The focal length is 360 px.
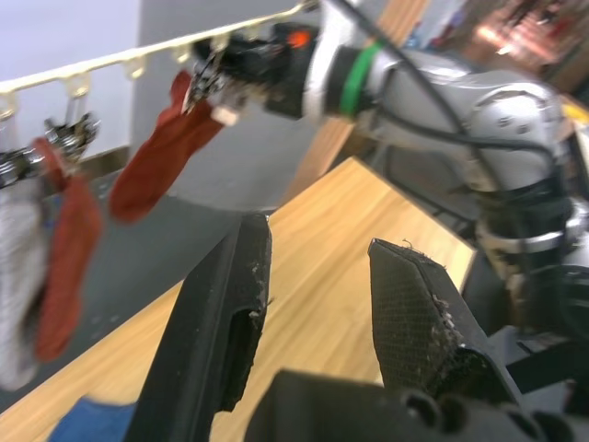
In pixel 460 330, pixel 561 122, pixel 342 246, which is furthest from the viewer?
pixel 342 246

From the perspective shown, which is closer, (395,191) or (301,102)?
(301,102)

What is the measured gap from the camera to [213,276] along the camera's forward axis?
70mm

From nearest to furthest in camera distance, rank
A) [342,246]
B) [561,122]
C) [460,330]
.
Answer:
[460,330] < [561,122] < [342,246]

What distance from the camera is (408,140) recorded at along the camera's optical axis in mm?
255

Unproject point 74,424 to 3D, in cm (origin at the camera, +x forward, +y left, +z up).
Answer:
(27.4, 16.8, -15.7)

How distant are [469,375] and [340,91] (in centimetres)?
22.1

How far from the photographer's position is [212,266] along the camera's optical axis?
7.3 cm

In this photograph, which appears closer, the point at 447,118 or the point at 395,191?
the point at 447,118

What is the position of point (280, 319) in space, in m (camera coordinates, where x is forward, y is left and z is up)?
(0.399, 0.014, -0.108)

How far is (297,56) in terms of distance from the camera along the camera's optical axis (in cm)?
24.9

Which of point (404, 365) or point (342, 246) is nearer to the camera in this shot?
point (404, 365)

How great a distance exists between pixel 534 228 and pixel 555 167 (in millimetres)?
50

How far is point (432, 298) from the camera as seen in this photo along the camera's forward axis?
2.76 inches

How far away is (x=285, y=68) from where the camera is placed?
253 mm

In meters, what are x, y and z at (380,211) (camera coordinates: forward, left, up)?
(0.595, -0.143, 0.015)

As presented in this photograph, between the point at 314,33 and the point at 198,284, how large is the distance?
0.232m

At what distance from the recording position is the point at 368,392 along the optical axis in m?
0.048

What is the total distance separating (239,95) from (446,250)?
1.501 ft

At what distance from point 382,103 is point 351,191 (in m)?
0.357

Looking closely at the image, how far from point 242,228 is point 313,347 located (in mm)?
334

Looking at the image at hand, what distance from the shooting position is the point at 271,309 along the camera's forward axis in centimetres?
40.4

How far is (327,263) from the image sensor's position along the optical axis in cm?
47.5
